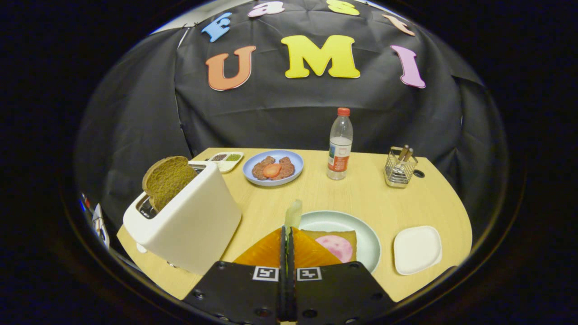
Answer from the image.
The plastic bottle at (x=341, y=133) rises 23 cm from the work surface.
